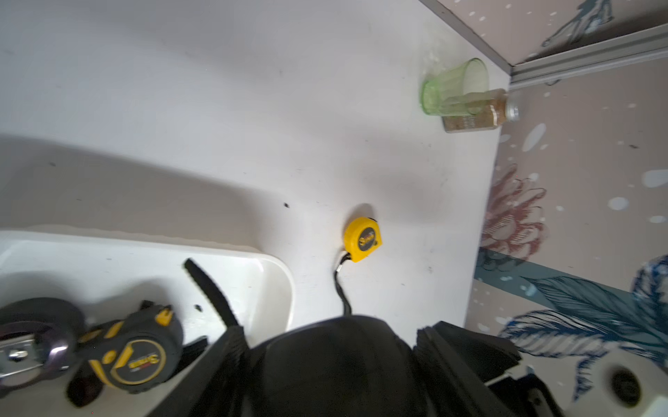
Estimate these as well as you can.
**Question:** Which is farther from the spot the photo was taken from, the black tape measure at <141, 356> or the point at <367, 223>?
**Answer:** Farther: the point at <367, 223>

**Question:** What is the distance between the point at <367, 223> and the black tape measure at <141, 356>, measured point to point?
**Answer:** ~0.275 metres

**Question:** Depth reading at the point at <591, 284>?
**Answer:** I'd say 0.479 metres.

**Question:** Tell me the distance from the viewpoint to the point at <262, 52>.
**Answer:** It's roughly 0.260 metres from the lens.

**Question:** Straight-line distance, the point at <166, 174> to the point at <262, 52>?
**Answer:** About 0.160 metres apart.

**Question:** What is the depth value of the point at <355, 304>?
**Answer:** I'd say 0.388 metres.

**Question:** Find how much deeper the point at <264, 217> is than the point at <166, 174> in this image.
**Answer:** By about 0.057 metres.

